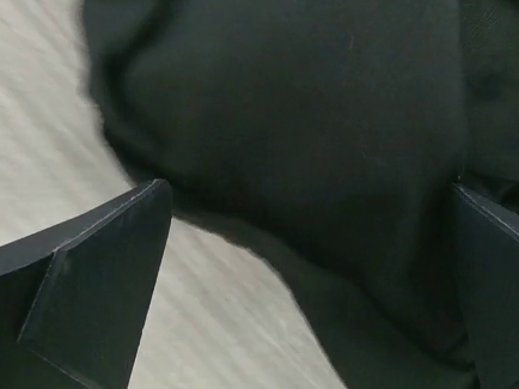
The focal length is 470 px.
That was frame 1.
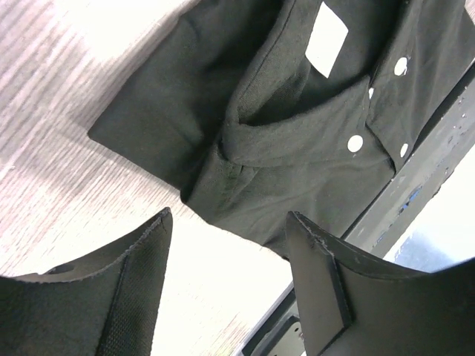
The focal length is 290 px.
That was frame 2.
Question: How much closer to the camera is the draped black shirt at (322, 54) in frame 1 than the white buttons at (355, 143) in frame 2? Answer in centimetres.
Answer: 7.1cm

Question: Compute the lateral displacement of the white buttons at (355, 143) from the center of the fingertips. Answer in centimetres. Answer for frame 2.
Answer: Right by 9.0cm

